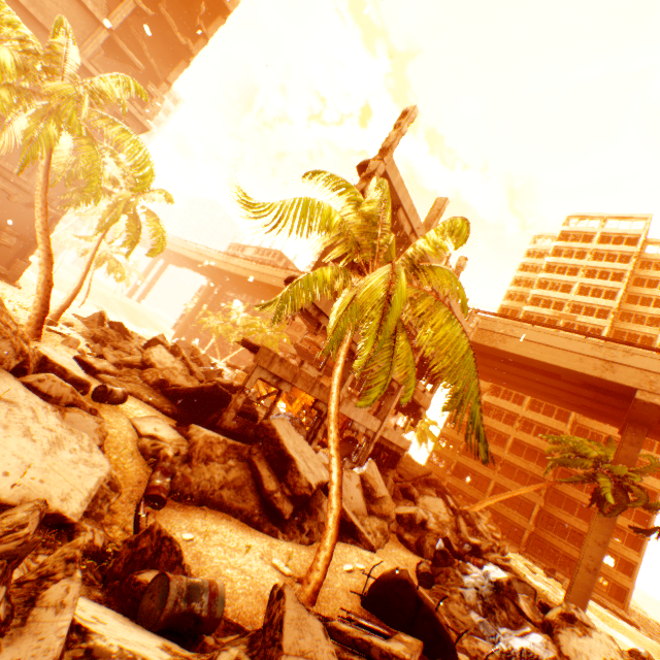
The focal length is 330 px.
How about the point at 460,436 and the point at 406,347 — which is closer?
the point at 406,347

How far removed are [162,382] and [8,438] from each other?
9024 millimetres

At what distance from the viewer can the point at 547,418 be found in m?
41.3

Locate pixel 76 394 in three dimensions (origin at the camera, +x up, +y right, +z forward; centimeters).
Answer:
(-151, -592, 771)

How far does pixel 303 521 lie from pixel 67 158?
17892mm

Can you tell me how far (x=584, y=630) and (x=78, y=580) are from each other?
13765mm

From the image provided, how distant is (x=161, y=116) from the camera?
66188 millimetres

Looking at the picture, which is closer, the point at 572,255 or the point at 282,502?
the point at 282,502

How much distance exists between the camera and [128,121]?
25.3m

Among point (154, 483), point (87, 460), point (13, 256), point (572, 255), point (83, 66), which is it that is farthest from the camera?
point (572, 255)

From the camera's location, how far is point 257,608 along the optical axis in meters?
6.07

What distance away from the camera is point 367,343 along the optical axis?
516cm

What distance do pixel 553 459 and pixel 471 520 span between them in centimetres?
700

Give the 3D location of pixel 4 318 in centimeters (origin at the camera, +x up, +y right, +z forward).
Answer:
(22, -602, 610)

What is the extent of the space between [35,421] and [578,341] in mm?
33940

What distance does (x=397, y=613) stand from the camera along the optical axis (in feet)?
23.7

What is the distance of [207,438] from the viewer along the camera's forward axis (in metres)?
9.59

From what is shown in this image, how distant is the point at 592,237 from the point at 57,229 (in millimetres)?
88862

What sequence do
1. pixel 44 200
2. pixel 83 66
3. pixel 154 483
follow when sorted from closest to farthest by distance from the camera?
pixel 154 483 < pixel 44 200 < pixel 83 66

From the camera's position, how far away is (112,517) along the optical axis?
649 centimetres

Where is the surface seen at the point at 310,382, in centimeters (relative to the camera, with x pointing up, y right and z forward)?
(-213, -78, 1348)

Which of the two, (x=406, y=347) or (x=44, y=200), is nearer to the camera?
(x=406, y=347)

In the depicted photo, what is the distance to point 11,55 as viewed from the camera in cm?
1037
